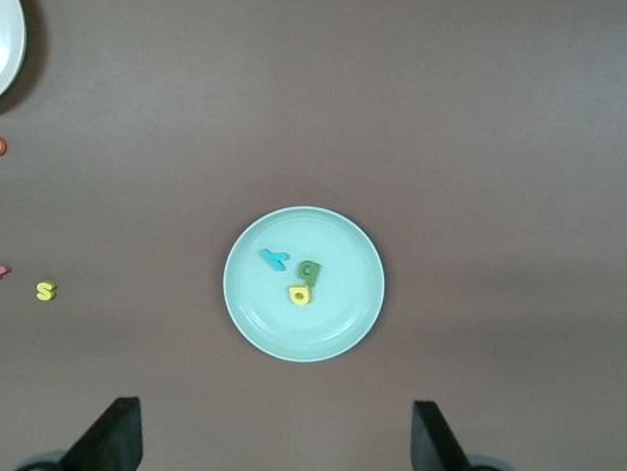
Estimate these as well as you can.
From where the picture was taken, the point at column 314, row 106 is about 0.55m away.
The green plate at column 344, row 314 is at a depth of 0.59m.
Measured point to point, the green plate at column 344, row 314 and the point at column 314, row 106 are 0.26m apart.
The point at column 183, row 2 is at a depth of 0.54m.
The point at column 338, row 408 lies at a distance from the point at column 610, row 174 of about 0.45m.
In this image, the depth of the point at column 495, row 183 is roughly 0.56m.
